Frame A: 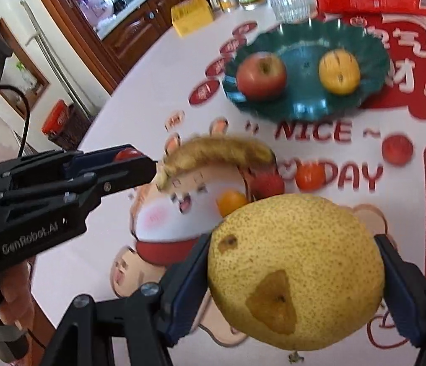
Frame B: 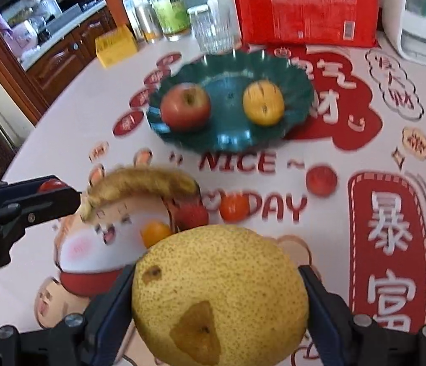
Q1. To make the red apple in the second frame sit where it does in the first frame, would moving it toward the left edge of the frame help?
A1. No

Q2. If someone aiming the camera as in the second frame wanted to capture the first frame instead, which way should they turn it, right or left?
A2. Left

